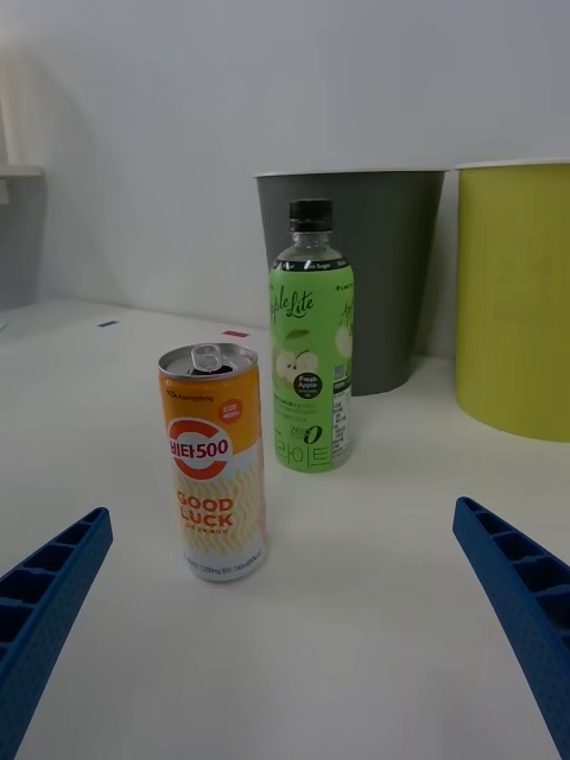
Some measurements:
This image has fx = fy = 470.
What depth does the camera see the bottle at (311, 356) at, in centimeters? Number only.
33.6
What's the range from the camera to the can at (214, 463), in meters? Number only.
0.238
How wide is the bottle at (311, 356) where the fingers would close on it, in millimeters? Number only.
60
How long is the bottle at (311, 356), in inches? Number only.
8.0
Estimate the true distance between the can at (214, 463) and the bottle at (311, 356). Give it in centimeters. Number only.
12.8
